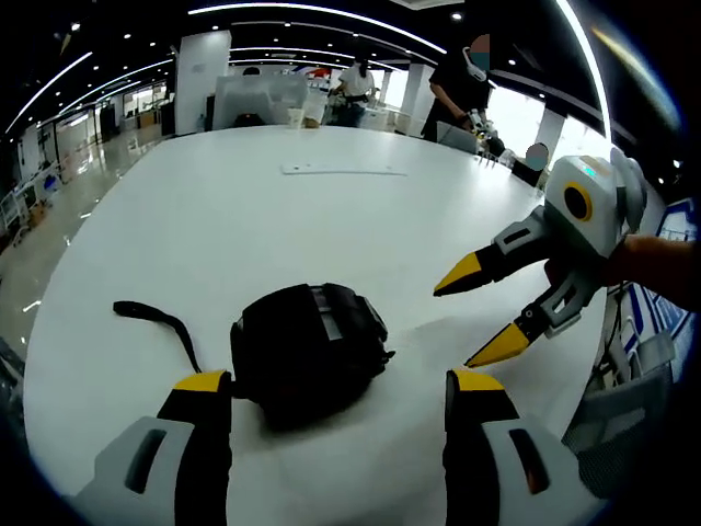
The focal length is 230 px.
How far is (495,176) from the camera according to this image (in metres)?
0.897

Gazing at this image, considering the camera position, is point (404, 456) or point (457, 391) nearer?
point (457, 391)

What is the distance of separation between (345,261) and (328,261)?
20mm

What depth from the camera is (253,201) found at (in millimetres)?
328

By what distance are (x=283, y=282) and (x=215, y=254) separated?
0.091m

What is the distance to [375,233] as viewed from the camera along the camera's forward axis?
1.016ft

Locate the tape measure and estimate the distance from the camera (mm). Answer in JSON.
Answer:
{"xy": [309, 347], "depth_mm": 94}

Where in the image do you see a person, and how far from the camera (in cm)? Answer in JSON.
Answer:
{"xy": [460, 88], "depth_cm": 104.5}

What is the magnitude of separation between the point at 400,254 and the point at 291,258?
0.436ft

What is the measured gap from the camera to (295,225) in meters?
0.296

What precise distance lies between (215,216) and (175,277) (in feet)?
0.394

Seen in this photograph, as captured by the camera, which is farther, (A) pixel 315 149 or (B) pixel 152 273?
(A) pixel 315 149

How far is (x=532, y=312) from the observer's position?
12.9cm

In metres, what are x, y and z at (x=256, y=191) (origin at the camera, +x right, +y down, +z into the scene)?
(-0.148, -0.127, 0.354)

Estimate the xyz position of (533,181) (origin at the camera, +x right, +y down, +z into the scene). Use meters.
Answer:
(1.532, -0.694, 1.315)

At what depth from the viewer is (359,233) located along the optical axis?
0.997 ft

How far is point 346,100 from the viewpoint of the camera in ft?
7.629

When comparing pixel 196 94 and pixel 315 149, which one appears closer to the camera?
pixel 315 149

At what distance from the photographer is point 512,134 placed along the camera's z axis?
357.9cm
